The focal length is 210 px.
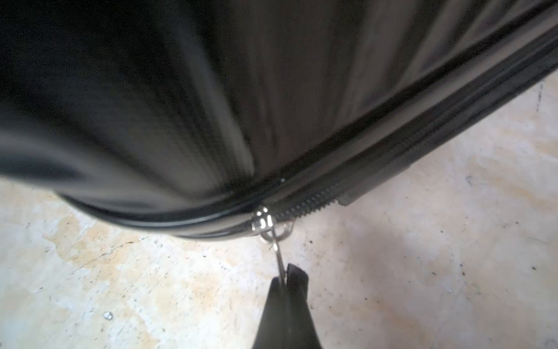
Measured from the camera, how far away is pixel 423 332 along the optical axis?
16.2cm

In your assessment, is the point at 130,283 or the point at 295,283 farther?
the point at 130,283

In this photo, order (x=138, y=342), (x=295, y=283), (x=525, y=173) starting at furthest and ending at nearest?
(x=525, y=173)
(x=138, y=342)
(x=295, y=283)

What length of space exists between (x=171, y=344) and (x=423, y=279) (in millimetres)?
206

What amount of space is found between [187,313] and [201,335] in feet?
0.064

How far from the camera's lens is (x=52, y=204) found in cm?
21.2

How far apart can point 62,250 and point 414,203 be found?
0.323m

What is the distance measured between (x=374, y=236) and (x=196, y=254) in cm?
15.7

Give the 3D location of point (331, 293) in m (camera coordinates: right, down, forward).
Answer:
(0.043, 0.089, 0.174)

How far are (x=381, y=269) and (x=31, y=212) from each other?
330 mm

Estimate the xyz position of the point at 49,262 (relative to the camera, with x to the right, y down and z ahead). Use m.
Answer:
(-0.207, 0.074, 0.195)

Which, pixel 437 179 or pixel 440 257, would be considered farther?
pixel 437 179

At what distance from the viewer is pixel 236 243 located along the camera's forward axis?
0.190 m

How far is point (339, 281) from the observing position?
17.7 centimetres

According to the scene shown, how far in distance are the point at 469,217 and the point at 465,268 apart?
4.1 cm

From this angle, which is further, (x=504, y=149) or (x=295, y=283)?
(x=504, y=149)

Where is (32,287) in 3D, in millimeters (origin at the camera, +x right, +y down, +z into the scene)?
(-214, 92, 189)

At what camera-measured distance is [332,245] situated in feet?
0.610

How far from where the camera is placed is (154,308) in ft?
0.585

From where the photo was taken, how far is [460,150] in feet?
0.677

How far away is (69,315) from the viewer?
0.591ft

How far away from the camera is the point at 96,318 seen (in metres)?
0.179

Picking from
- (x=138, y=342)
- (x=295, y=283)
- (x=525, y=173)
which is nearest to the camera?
(x=295, y=283)
